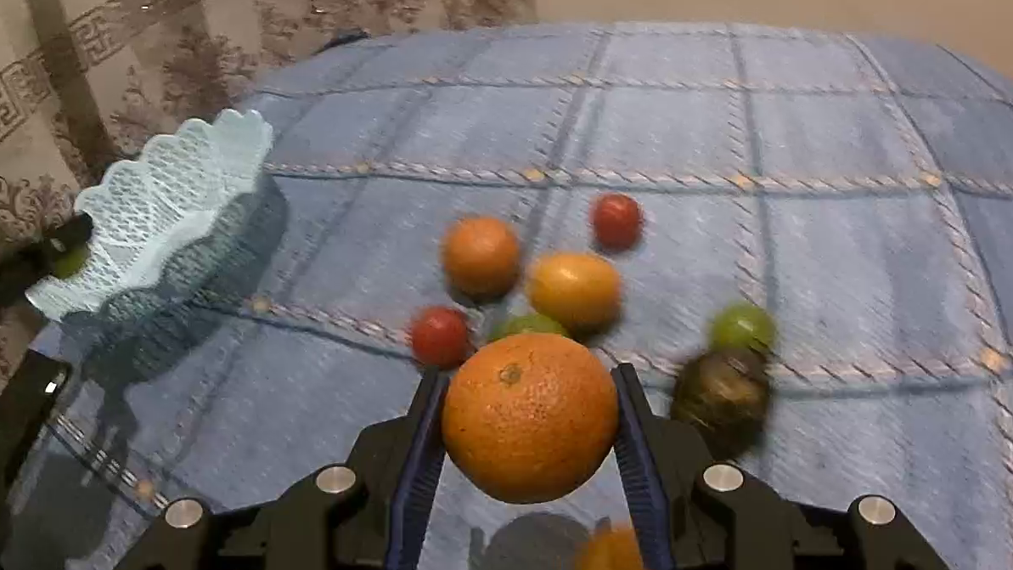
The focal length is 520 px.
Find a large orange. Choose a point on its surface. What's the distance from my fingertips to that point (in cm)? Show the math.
Where the fingertips would meet: pixel (534, 390), depth ~ 12.9 cm
Large orange: pixel (531, 408), depth ~ 9.5 cm
Ahead = object depth - fingertip depth = 9.5 - 12.9 = -3.4 cm
Right of the fingertips ~ -0.1 cm
Down from the fingertips ~ -0.6 cm
Total distance = sqrt(ahead**2 + right**2 + down**2) = sqrt((-3.4)**2 + (-0.1)**2 + (-0.6)**2) = 3.5 cm
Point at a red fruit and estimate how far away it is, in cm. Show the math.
Pixel: (437, 335)
Edge pixels: (408, 336), (469, 336)
Apparent size = 469 - 408 = 61 px
True size ~ 2.6 cm
Distance from the camera = focal length * true size / apparent size = 520 * 2.6 / 61 = 22.2 cm
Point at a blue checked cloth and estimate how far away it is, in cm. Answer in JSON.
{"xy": [772, 197], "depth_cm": 27.5}
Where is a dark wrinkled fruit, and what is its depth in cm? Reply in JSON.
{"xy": [720, 392], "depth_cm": 16.7}
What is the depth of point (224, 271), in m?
0.301
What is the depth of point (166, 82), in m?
0.472
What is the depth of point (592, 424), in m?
0.097
